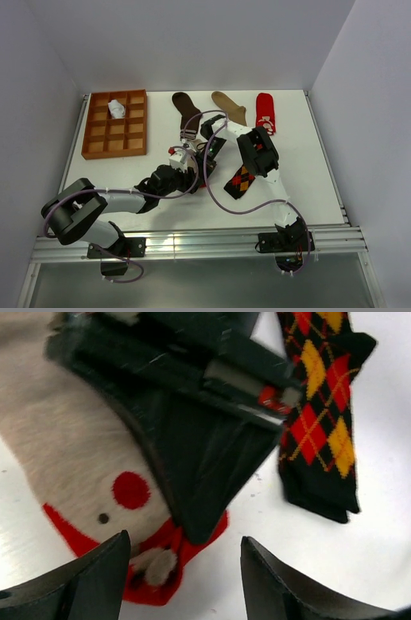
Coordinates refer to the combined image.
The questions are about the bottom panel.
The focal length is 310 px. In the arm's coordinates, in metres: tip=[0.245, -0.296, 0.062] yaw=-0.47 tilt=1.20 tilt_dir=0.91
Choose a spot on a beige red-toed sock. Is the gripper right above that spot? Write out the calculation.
Beige red-toed sock: at (39, 447)
Spot straight below the gripper: (165, 548)
Error right in the image ≈ -0.070 m
Error up in the image ≈ 0.052 m
Image right, in the arm's axes = (cos(yaw), sin(yaw)) = (cos(-0.47), sin(-0.47)) = (0.892, -0.453)
Image up, in the arm's axes = (-sin(yaw), cos(yaw)) = (0.453, 0.892)
Move = error right × image right + error up × image up = -0.070 × (0.892, -0.453) + 0.052 × (0.453, 0.892) = (-0.039, 0.078) m
Target = tip + move = (0.245, -0.296) + (-0.039, 0.078) = (0.206, -0.218) m
Distance to move = √((-0.039)² + 0.078²) = 0.087 m
Lined up (within 0.02 m)? 0.087 ≥ 0.02, so no
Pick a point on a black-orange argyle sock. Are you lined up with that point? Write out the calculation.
Black-orange argyle sock: at (318, 407)
Spot straight below the gripper: (165, 548)
Error right in the image ≈ 0.136 m
Error up in the image ≈ 0.132 m
Image right, in the arm's axes = (cos(yaw), sin(yaw)) = (cos(-0.47), sin(-0.47)) = (0.892, -0.453)
Image up, in the arm's axes = (-sin(yaw), cos(yaw)) = (0.453, 0.892)
Move = error right × image right + error up × image up = 0.136 × (0.892, -0.453) + 0.132 × (0.453, 0.892) = (0.181, 0.056) m
Target = tip + move = (0.245, -0.296) + (0.181, 0.056) = (0.426, -0.240) m
Distance to move = √(0.181² + 0.056²) = 0.189 m
Lined up (within 0.02 m)? 0.189 ≥ 0.02, so no
